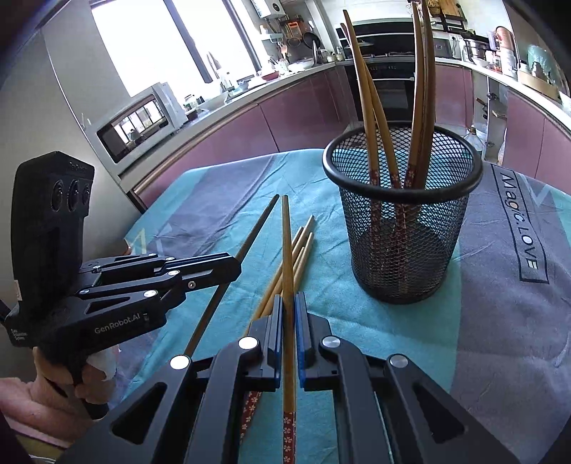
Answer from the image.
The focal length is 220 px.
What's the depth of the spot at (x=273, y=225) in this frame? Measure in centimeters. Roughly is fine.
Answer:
22 centimeters.
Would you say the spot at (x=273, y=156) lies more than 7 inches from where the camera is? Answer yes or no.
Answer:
Yes.
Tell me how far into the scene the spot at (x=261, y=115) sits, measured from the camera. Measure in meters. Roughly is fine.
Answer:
0.87 meters.
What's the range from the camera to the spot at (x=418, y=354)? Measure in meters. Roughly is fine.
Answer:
0.10 meters.
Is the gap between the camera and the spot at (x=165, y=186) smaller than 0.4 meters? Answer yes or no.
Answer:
No.
